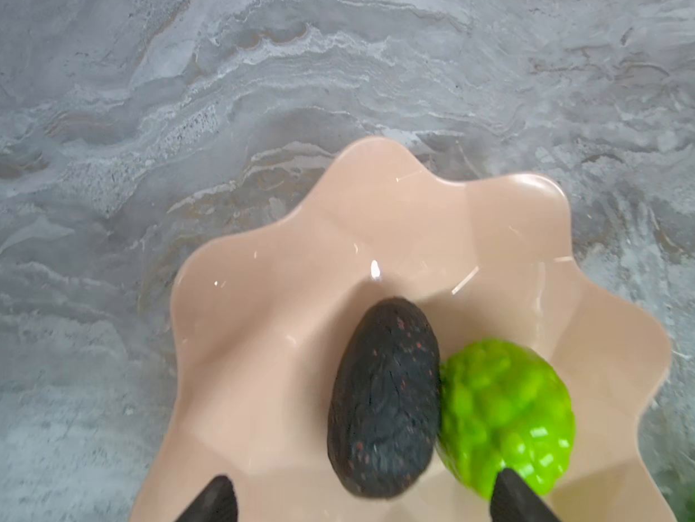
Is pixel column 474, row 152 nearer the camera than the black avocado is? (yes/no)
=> No
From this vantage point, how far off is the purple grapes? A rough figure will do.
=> Not visible
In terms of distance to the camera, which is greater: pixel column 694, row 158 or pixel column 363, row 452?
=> Pixel column 694, row 158
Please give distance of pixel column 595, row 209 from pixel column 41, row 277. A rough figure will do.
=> ~360 millimeters
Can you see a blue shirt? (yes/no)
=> No
